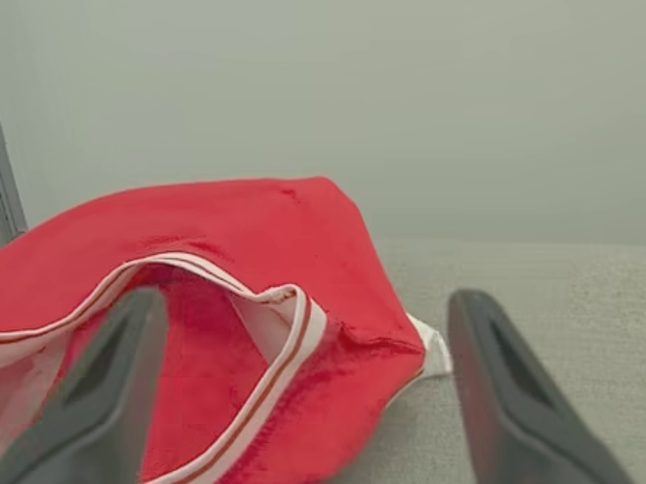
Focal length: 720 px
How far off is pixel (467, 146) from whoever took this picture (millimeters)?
around 795 millimeters

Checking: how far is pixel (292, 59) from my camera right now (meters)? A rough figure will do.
around 0.80 meters

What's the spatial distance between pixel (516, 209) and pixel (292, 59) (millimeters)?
around 300 millimeters

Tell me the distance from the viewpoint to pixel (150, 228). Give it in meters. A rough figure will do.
around 0.34 meters

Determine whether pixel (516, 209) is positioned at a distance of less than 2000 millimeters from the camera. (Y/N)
Y

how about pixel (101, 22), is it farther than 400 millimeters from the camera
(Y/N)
Y

